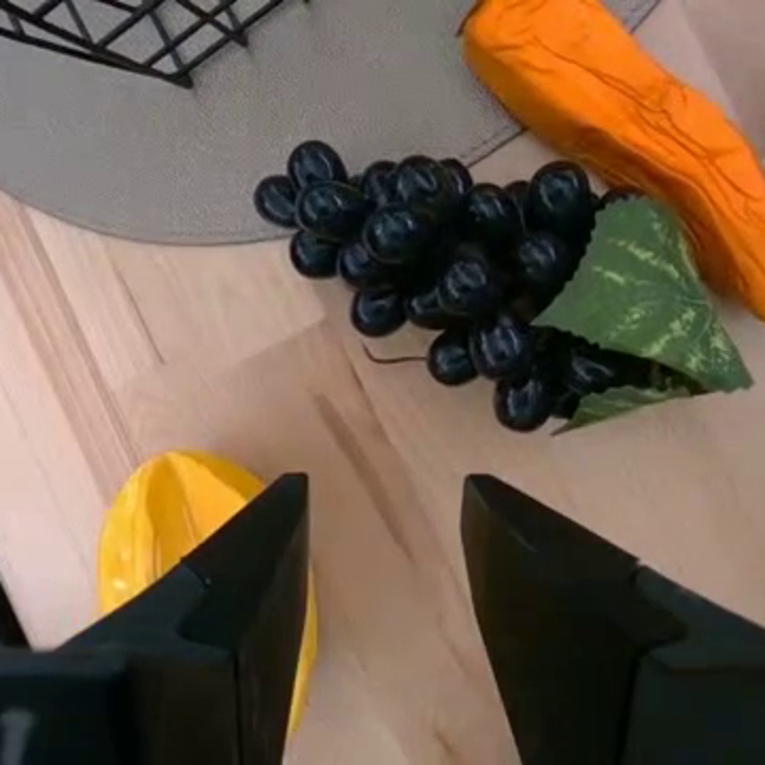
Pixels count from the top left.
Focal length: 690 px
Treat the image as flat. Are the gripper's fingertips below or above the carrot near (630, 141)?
below
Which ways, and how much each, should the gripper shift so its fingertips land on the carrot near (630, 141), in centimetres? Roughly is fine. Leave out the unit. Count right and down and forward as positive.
(+7, -5, +11)
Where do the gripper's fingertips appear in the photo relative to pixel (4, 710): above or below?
above
